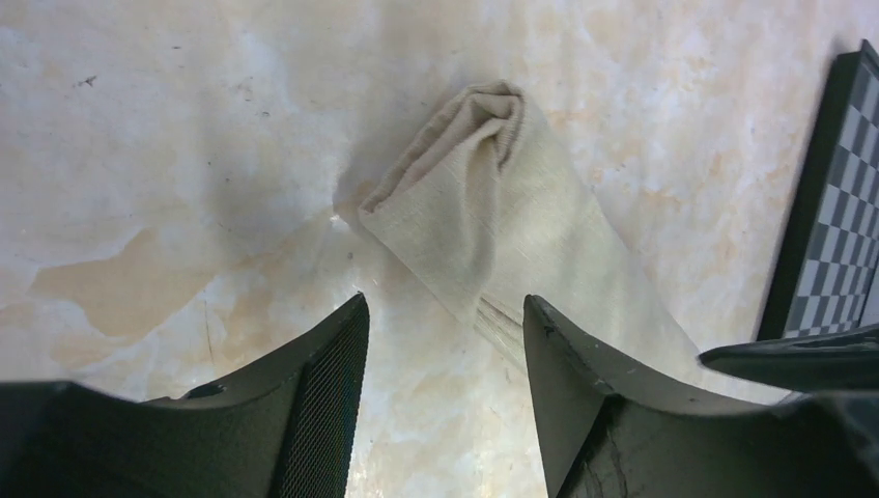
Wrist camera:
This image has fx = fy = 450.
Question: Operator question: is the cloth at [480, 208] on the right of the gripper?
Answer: yes

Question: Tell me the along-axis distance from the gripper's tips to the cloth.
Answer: 3.2cm

